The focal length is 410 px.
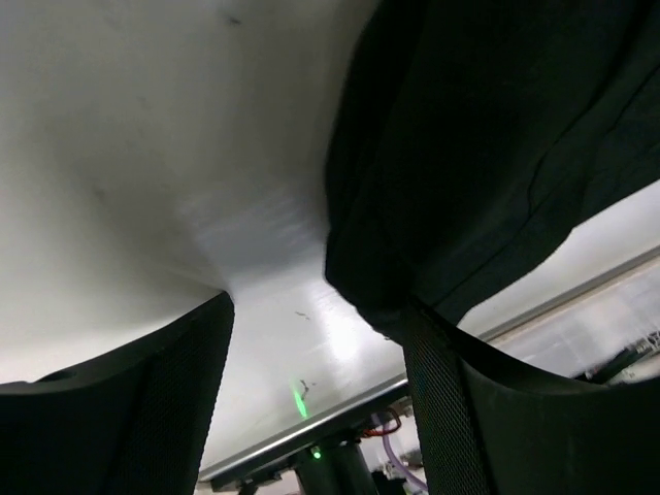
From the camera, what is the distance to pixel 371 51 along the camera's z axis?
0.089 metres

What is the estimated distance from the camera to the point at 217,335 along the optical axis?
0.420 ft

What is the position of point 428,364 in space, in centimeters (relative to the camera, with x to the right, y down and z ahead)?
(2.5, 2.9, 10.3)

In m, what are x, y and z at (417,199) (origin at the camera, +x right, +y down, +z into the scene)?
(0.026, -0.016, 0.123)

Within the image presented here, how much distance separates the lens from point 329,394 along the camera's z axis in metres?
0.292

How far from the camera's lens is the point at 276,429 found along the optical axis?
31.6 cm

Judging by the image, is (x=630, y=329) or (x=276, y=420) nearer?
(x=276, y=420)

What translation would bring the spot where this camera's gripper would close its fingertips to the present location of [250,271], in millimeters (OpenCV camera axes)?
(-22, -10, -8)

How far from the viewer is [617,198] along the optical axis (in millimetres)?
189

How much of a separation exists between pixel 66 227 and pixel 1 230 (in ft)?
0.042

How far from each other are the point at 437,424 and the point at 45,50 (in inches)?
4.31

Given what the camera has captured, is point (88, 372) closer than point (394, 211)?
Yes

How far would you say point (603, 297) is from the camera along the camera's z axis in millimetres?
336

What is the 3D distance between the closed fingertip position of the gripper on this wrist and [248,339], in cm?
4.9

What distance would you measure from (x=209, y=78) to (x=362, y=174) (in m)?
0.048

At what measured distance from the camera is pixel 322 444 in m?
0.345

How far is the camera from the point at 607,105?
0.128m

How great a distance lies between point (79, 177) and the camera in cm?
9.1

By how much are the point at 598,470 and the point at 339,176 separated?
0.291ft

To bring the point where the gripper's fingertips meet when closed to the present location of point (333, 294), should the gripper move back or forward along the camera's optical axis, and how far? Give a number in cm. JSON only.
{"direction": "forward", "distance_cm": 2.7}

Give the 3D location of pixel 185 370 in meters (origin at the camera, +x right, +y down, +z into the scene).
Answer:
(-0.036, 0.030, 0.101)

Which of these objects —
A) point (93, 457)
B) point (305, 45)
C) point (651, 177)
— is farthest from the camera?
point (651, 177)

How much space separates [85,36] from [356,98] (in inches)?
2.22

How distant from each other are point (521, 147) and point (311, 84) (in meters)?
0.065

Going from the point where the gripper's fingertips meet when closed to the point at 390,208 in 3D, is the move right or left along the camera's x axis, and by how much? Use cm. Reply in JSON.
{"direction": "right", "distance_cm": 2.5}

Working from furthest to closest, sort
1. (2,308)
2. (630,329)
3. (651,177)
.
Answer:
(630,329), (651,177), (2,308)

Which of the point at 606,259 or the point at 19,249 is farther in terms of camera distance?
the point at 606,259
